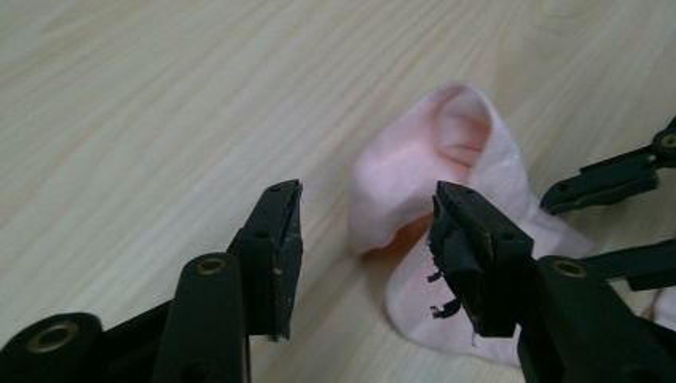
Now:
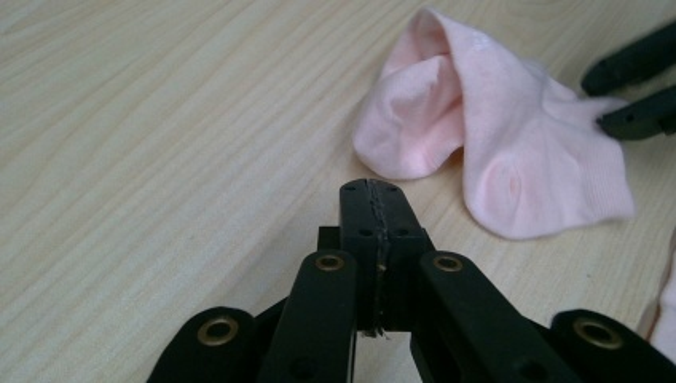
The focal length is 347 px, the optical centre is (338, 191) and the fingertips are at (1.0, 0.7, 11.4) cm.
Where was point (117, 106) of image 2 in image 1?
[160, 108]
